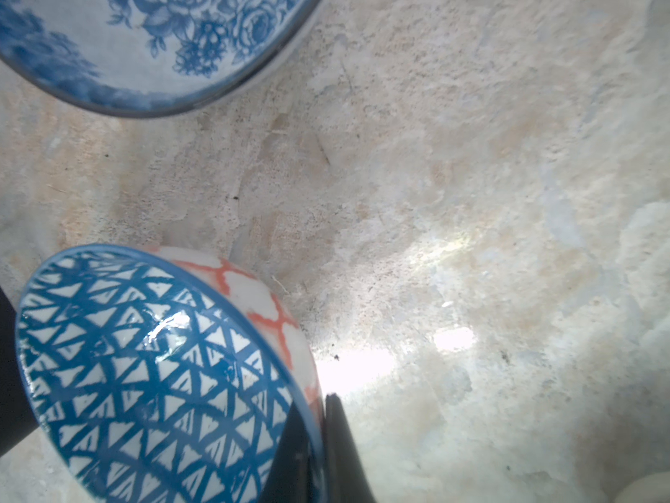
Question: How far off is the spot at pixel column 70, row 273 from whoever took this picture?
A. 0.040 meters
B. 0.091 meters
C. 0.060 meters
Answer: B.

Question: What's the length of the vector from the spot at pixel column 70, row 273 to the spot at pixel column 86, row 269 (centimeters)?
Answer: 0.6 centimeters

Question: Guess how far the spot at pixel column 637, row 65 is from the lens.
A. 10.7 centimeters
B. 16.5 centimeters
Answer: A.

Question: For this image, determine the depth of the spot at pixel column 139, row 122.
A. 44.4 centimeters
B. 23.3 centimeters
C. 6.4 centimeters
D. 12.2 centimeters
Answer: D.

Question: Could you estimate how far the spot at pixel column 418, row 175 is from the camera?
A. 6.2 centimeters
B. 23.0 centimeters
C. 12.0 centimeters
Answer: C.

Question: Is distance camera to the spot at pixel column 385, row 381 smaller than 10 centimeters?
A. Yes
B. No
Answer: B.

